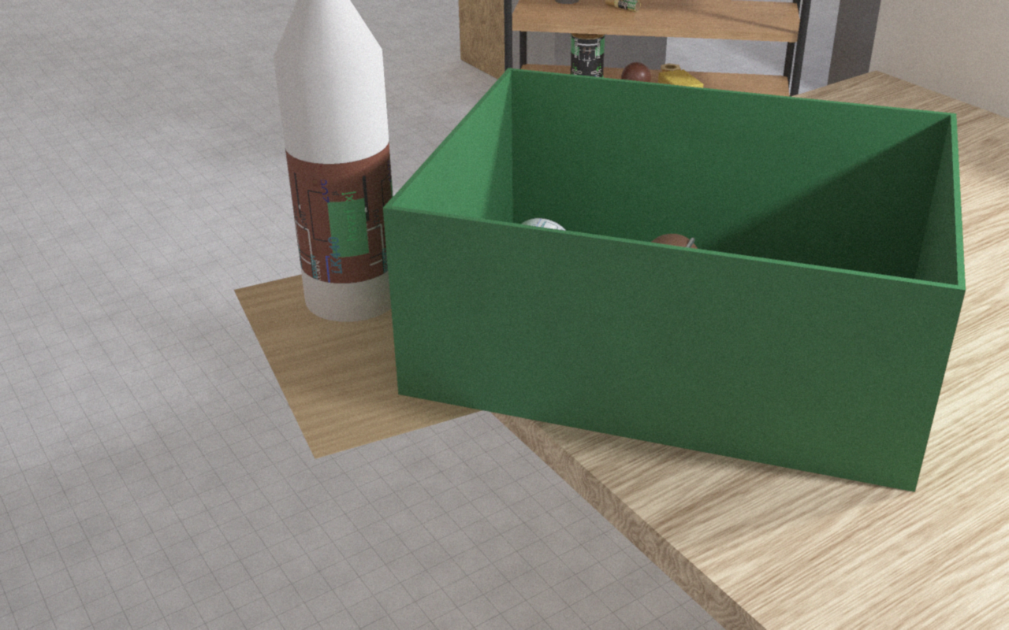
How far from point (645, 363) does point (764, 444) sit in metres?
0.106

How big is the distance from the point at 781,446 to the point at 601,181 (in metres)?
0.364

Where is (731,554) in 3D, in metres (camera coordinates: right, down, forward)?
(0.152, 0.161, 0.742)

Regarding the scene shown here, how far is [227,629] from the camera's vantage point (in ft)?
4.848

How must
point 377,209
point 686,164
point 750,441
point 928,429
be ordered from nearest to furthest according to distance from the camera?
point 928,429, point 750,441, point 377,209, point 686,164

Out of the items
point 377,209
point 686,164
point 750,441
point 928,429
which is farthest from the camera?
point 686,164

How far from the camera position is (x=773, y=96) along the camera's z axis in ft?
3.199

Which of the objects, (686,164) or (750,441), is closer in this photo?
(750,441)

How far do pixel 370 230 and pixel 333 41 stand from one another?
0.547ft

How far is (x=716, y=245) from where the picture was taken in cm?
106.8

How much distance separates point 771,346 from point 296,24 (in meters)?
0.440

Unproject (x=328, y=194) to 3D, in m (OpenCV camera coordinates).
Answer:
(-0.147, -0.100, 0.920)

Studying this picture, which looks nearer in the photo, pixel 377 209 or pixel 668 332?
pixel 668 332

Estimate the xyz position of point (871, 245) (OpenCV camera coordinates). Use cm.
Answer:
(33.9, -6.4, 101.9)

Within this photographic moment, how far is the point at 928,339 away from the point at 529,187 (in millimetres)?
475

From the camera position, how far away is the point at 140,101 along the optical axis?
3.066 metres

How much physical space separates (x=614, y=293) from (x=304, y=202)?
0.301 m

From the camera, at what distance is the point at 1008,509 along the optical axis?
2.540 ft

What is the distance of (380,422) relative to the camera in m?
0.866

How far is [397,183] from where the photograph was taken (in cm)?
261.1

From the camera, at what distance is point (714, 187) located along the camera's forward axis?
3.403 feet

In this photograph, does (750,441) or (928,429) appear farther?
(750,441)

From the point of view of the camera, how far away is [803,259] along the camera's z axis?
1048mm
